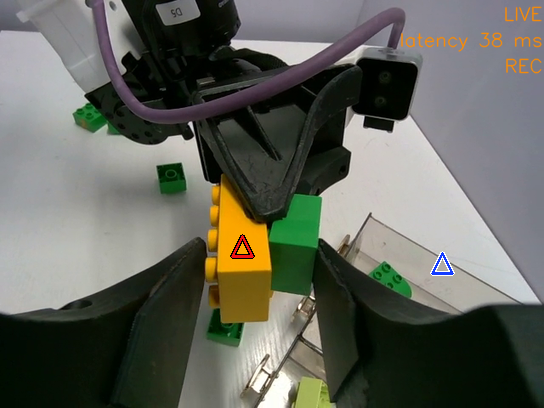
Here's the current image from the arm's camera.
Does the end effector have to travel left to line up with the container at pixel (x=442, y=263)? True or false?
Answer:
False.
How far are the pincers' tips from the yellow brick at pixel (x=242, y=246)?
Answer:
I estimate 23 mm.
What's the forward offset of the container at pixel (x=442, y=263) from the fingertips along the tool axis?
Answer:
Looks like 93 mm.
